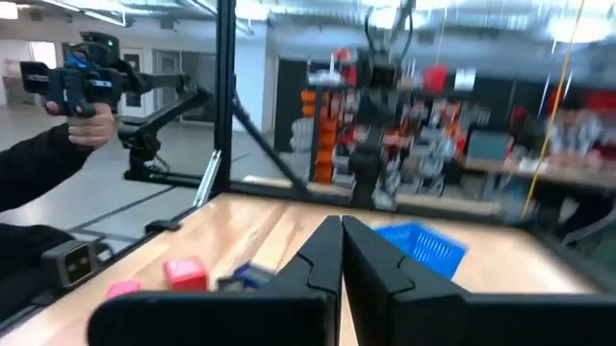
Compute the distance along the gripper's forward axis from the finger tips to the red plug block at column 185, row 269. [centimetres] 23.5
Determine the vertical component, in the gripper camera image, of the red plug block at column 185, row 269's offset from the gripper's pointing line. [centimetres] 19.8 down
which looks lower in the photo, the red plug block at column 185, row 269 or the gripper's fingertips the red plug block at column 185, row 269
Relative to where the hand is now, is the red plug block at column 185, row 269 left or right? left
